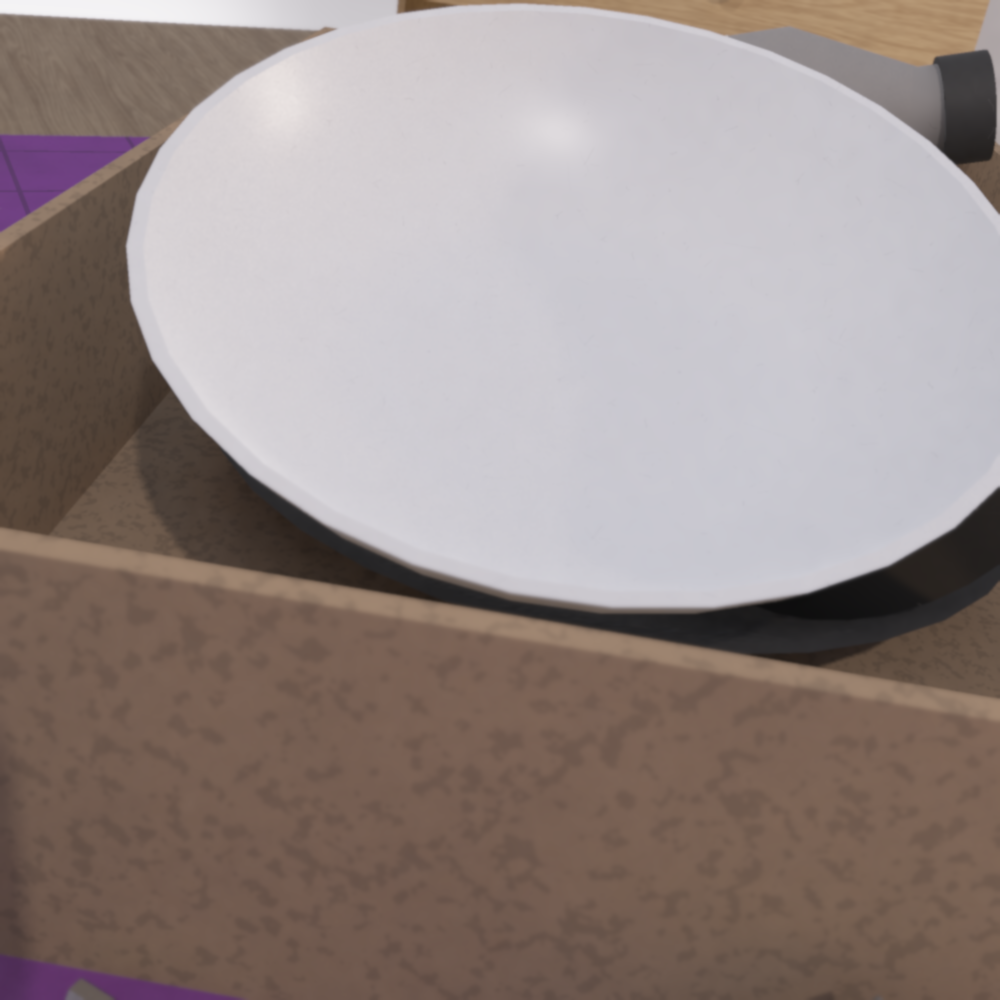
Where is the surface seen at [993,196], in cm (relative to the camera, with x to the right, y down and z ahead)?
(17.6, -10.8, 43.5)

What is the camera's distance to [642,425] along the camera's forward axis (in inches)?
10.26

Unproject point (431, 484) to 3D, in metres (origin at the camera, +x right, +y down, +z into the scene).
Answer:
(-0.014, -0.003, 0.244)

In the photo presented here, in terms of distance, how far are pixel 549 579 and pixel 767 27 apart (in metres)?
1.312

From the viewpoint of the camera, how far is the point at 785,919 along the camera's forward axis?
0.542 ft

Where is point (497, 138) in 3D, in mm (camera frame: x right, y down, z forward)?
(-1, -89, 302)

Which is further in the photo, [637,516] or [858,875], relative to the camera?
[637,516]

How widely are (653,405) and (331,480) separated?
3.03 inches

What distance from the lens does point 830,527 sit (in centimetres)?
22.8

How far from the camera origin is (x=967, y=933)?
0.163m

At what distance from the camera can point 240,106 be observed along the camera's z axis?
265mm

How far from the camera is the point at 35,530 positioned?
0.892 feet

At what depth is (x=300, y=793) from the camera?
16.4cm

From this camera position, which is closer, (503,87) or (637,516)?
(637,516)

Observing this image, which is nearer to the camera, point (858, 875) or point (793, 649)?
point (858, 875)

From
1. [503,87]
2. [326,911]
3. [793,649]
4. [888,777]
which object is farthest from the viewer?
[503,87]

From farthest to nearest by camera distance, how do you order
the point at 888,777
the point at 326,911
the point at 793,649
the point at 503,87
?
the point at 503,87 → the point at 793,649 → the point at 326,911 → the point at 888,777

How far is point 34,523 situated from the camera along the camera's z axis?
0.271 meters

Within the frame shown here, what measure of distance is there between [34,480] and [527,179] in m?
0.137

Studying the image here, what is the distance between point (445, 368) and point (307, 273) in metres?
0.038

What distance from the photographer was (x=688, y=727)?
15.1 cm

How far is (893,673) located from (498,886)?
0.141 m

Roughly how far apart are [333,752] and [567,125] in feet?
0.643
